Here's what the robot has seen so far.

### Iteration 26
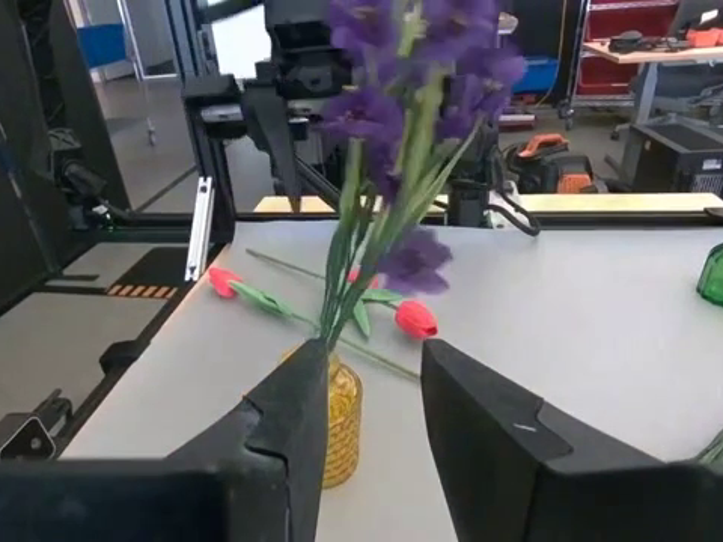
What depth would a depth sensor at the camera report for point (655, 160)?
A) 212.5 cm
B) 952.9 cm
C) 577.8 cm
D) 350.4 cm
A

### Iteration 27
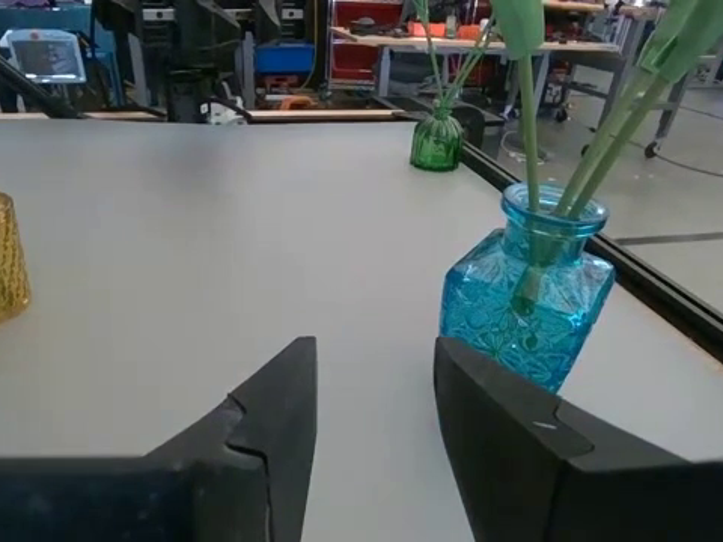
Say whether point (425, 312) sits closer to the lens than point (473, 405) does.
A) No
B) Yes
A
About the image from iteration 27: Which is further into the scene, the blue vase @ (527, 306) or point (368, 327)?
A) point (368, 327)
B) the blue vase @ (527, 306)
A
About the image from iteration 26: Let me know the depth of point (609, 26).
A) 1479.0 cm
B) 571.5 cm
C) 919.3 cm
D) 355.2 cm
D
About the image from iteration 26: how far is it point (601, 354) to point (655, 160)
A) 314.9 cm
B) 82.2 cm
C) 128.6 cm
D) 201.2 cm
D
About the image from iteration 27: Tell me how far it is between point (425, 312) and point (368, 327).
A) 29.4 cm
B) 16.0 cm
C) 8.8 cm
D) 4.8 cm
D
